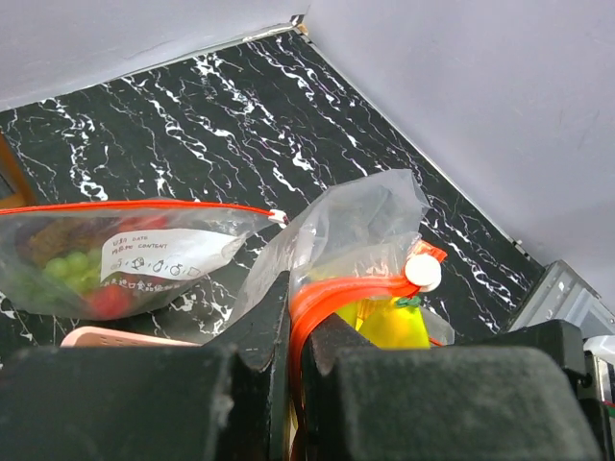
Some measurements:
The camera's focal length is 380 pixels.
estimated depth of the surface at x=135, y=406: 3.0 cm
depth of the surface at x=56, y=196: 48.8 cm
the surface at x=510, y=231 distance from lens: 71.0 cm
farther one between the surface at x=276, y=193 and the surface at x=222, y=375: The surface at x=276, y=193
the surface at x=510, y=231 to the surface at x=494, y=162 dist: 13.5 cm
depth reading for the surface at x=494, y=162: 69.3 cm
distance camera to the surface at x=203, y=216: 33.1 cm
